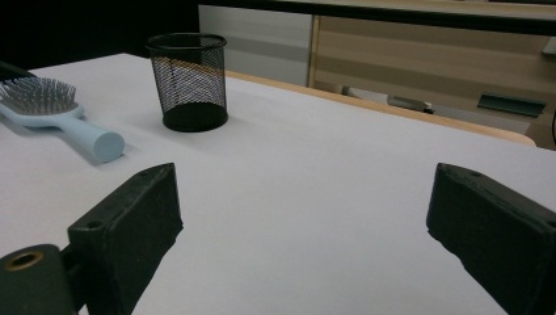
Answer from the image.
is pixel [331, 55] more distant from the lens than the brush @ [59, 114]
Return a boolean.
True
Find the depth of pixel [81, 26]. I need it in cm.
About 91.6 centimeters
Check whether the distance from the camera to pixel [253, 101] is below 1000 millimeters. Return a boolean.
True
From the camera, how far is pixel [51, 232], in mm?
About 202 millimeters
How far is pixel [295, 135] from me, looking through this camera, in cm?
About 34.8 centimeters
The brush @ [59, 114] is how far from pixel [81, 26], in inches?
About 31.4 inches
